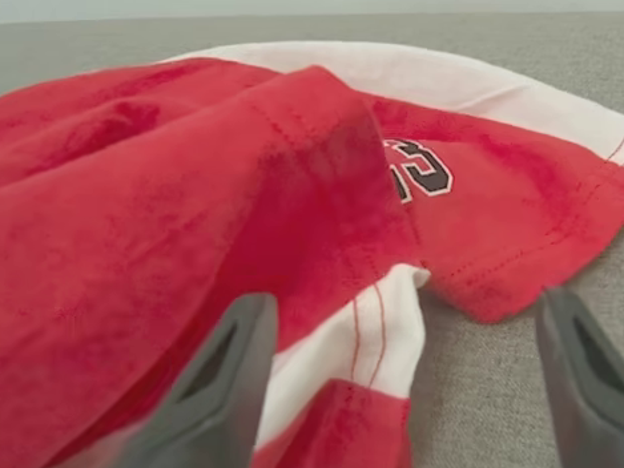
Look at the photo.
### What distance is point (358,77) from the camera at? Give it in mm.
248 millimetres, roughly.

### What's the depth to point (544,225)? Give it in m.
0.19 metres.

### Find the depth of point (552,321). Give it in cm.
It's 10 centimetres away.

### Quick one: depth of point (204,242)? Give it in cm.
I'd estimate 15 centimetres.

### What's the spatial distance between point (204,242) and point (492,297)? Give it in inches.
Around 3 inches, point to point.

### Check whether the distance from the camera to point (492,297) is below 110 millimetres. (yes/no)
no

